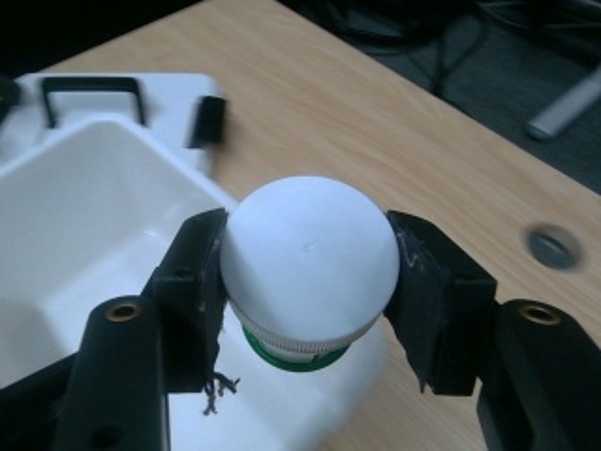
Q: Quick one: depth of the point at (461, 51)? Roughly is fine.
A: Roughly 164 cm
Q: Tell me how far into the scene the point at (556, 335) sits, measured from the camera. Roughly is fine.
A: Roughly 7 cm
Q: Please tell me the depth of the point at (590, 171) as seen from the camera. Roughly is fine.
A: Roughly 130 cm
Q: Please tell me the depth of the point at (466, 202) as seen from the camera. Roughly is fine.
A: Roughly 40 cm
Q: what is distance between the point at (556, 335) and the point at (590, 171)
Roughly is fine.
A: Roughly 150 cm
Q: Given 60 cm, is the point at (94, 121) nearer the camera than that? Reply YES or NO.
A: YES
